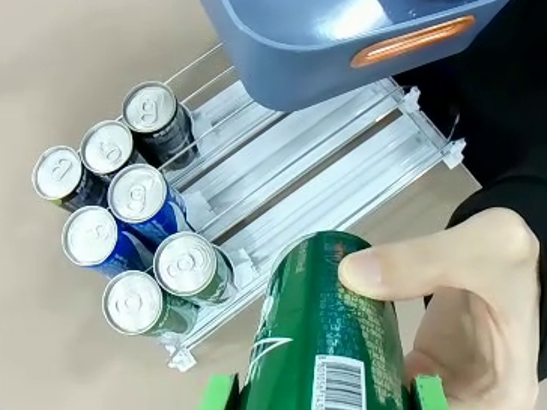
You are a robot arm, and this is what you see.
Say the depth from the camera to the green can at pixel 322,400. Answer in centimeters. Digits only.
11.0

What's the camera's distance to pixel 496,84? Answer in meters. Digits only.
0.506

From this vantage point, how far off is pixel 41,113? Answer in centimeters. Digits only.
64.2

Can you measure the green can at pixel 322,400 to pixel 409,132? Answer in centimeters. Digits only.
50.9

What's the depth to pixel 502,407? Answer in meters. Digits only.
0.193

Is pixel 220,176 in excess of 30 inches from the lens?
no

